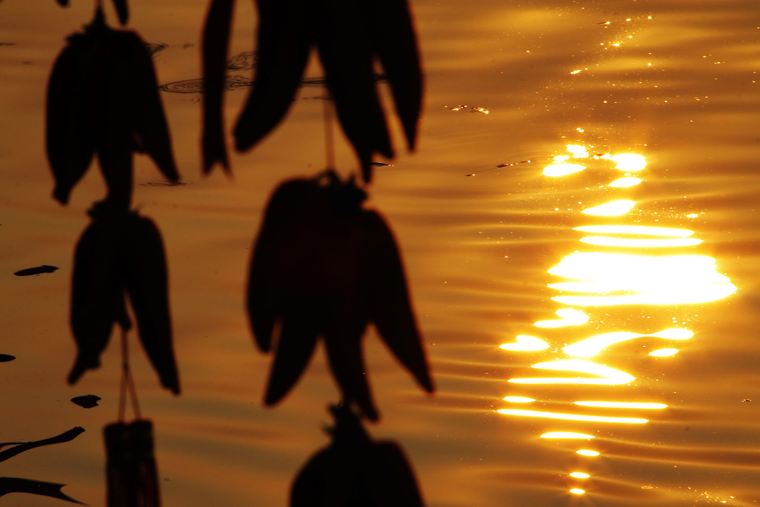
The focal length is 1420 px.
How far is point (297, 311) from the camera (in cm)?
66.2
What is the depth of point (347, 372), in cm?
66.0
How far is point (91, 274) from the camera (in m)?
0.703
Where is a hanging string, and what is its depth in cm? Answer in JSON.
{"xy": [127, 383], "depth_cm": 73.0}
